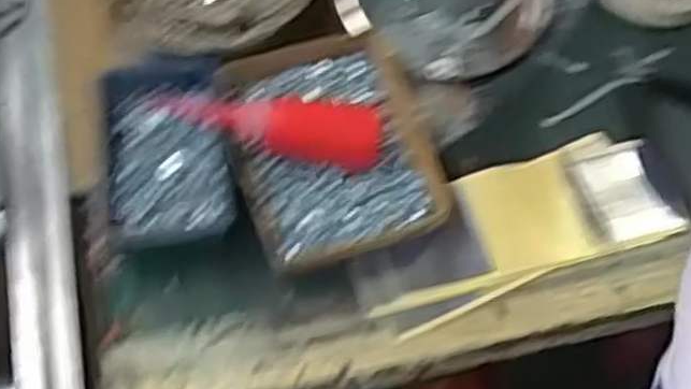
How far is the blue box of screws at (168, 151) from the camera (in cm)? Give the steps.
Opposite edges: (166, 57), (166, 248)
True size ≈ 14.1 cm
Apparent size = 248 − 57 = 191 px
Focal length ≈ 860 px
Distance from the camera = focal length × true size ÷ apparent size = 860 × 14.1 ÷ 191 = 63.5 cm
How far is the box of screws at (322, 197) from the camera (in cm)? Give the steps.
Opposite edges: (296, 44), (362, 256)
True size ≈ 17.0 cm
Apparent size = √((362 − 296)² + (256 − 44)²) = 222 px
Distance from the camera = focal length × true size ÷ apparent size = 860 × 17.0 ÷ 222 = 65.9 cm
